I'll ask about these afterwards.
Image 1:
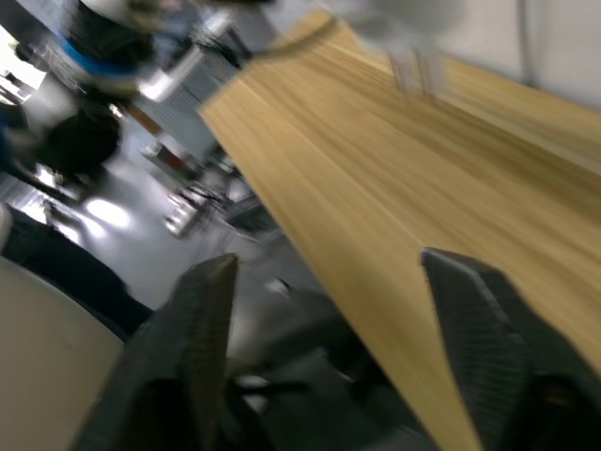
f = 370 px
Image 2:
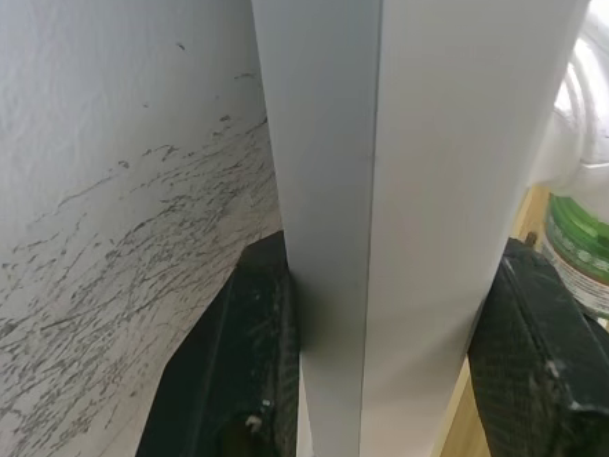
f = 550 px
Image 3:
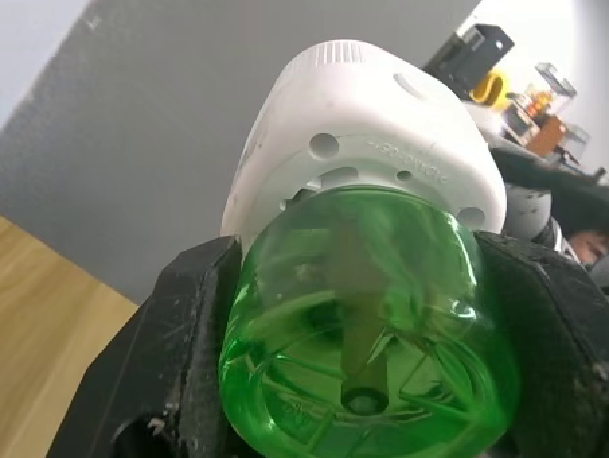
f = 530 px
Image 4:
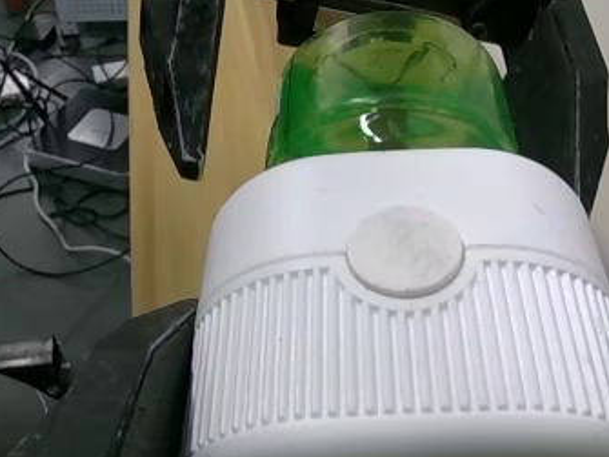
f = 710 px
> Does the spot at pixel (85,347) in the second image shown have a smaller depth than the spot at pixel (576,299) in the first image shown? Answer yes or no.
yes
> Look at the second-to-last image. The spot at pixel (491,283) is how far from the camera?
3 inches
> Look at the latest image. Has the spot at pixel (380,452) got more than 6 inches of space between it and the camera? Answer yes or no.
no
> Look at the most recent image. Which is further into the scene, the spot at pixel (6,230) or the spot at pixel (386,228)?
the spot at pixel (6,230)
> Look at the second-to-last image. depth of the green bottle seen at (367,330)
3 inches
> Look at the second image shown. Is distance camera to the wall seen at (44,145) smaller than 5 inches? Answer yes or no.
yes
